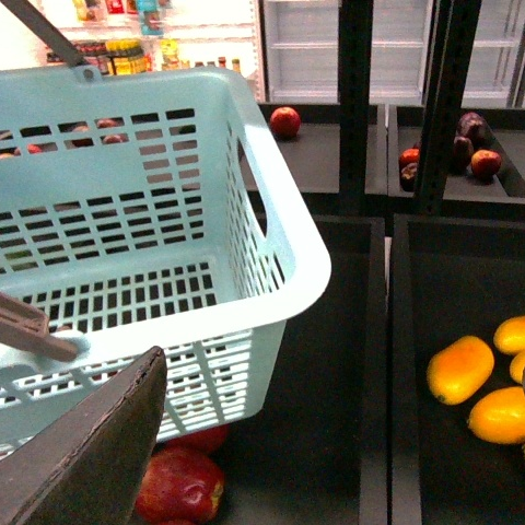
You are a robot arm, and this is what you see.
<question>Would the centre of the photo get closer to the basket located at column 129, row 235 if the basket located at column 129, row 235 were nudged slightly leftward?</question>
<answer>no</answer>
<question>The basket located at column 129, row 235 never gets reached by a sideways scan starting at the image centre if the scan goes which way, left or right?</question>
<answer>right</answer>
